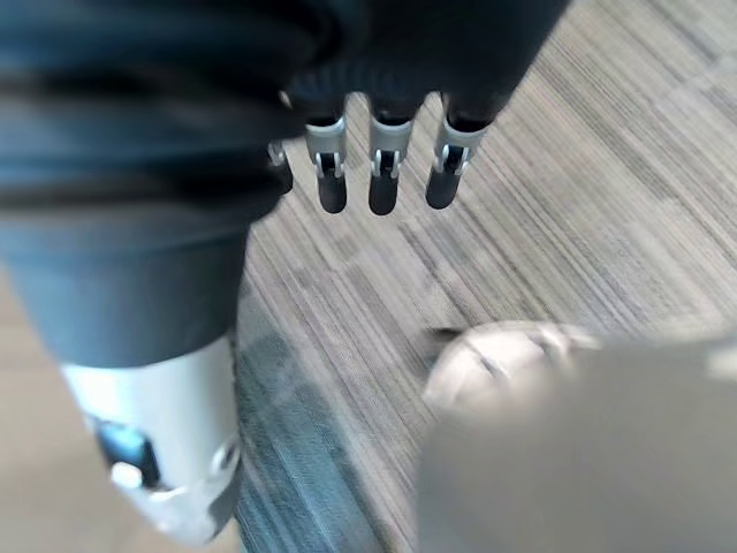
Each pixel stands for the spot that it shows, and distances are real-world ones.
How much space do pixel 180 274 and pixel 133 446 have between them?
36 millimetres

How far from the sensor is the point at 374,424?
22.47 inches

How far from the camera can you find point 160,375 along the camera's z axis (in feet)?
0.207

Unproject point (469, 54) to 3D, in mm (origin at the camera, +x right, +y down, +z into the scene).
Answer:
(21, -45, 66)

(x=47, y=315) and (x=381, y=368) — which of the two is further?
(x=381, y=368)

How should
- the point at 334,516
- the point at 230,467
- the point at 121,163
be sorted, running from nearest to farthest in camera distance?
the point at 121,163 < the point at 230,467 < the point at 334,516

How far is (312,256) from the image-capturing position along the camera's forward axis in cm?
62.7

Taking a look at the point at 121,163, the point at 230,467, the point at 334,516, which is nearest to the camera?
the point at 121,163

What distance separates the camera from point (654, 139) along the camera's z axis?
2.000 feet

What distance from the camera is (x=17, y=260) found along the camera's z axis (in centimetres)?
5.0

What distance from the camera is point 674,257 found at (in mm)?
557

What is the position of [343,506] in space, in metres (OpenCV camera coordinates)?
(-0.025, 0.347, 0.557)

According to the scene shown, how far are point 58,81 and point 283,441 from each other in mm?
610

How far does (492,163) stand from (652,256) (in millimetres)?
300

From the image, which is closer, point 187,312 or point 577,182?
point 187,312

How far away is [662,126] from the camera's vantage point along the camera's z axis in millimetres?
608

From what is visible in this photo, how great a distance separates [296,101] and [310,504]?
626 mm

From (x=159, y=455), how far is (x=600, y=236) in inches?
27.07

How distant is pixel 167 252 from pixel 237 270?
0.015 meters

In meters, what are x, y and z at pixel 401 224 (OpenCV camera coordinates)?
(0.076, -0.119, 0.624)

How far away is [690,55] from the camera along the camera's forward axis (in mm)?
626

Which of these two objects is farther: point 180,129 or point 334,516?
point 334,516

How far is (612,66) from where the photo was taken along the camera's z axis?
647 millimetres
